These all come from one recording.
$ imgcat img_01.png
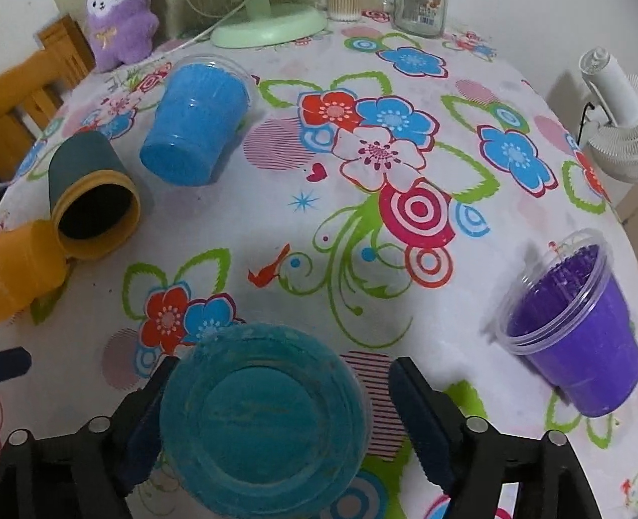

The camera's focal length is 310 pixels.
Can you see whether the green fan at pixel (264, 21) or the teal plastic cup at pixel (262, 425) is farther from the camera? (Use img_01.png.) green fan
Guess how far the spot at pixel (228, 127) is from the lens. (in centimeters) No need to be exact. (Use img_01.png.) 19
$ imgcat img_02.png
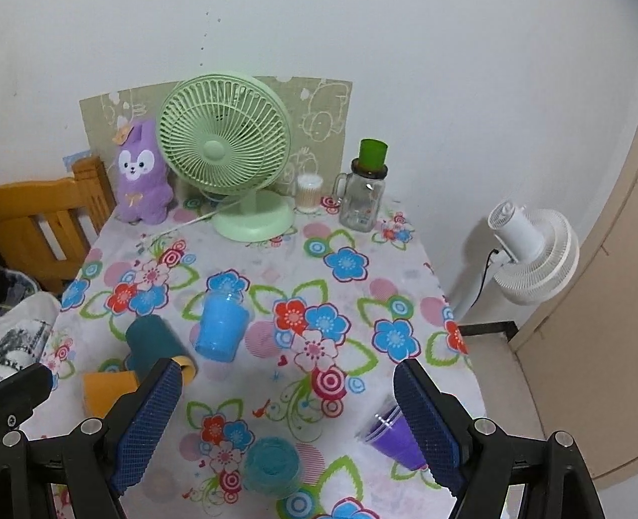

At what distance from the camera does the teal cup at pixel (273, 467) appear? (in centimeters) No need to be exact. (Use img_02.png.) 24
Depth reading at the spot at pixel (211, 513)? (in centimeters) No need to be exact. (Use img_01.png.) 11
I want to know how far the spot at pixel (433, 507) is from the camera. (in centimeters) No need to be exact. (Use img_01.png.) 11
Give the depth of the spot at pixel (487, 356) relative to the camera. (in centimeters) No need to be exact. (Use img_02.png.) 129
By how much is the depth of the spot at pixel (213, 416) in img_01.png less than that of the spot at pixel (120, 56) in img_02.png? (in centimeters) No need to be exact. 36
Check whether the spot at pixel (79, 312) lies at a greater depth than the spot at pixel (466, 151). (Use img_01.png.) no
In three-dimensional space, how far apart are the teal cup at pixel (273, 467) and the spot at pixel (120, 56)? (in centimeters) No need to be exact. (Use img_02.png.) 74
